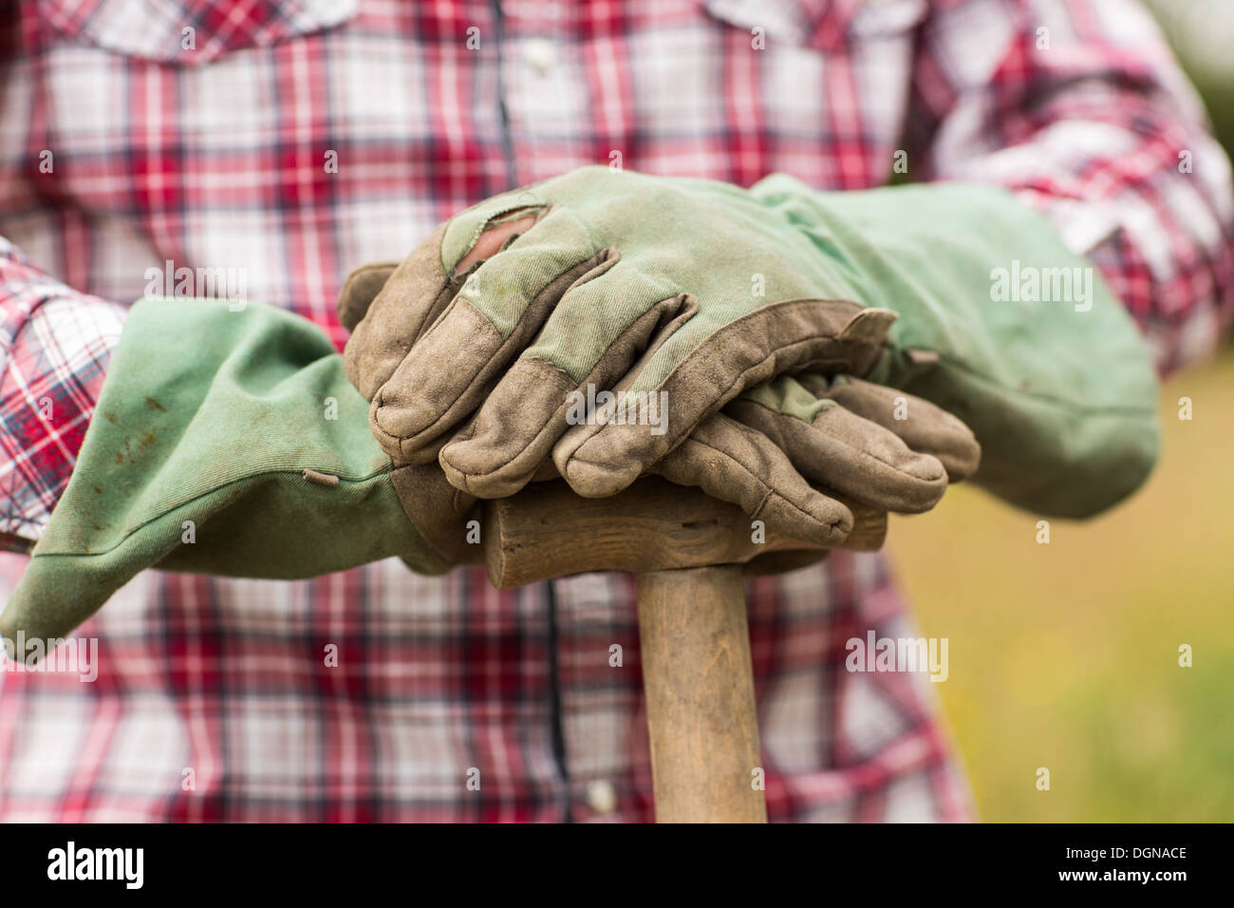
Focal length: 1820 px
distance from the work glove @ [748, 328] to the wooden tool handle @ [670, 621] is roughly 105 millimetres
